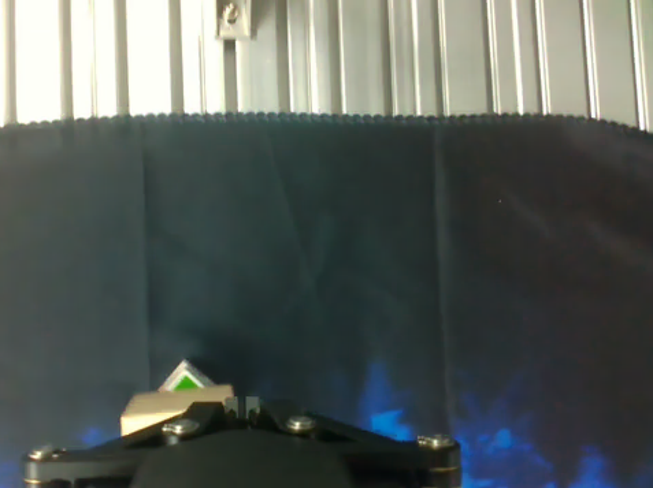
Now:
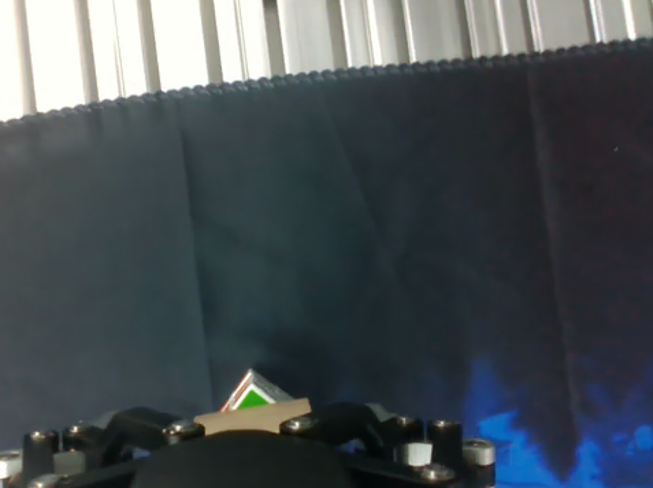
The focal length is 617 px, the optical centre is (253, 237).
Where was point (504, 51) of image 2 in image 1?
[417, 112]
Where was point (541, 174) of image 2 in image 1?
[439, 216]
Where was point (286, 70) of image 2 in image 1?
[238, 108]
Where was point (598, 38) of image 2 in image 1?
[494, 109]
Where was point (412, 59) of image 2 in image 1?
[343, 111]
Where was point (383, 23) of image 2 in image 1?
[322, 78]
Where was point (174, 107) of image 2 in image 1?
[140, 130]
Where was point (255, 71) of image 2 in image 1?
[212, 106]
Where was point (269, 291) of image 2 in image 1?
[206, 294]
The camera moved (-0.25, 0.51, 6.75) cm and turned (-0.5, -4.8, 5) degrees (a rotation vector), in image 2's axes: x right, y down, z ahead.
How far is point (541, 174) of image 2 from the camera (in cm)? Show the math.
In image 1: (439, 216)
Lens distortion: small
With the camera's turn undone = (439, 216) rotated by (0.5, 4.8, -5) degrees = (494, 191)
Disparity in x = 494 - 541 = -47 px
Pixels from centre = 494 - 253 = 241 px
Depth = (focal length * move right - pixels from centre * move ahead) / disparity = (617 * (-0.25) - 241 * 6.75) / (-47) = (-154.25 - 1626.75) / (-47) = -1781 / (-47) = 37.9 cm
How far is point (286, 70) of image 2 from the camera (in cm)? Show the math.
In image 1: (238, 108)
Lens distortion: small
With the camera's turn undone = (238, 108) rotated by (0.5, 4.8, -5) degrees = (278, 102)
Disparity in y = 102 - 70 = 32 px
Pixels from centre = 102 - 237 = -135 px
Depth = (focal length * move down - pixels from centre * move ahead) / disparity = (617 * 0.51 - (-135) * 6.75) / 32 = (314.67 - (-911.25)) / 32 = 1225.92 / 32 = 38.3 cm
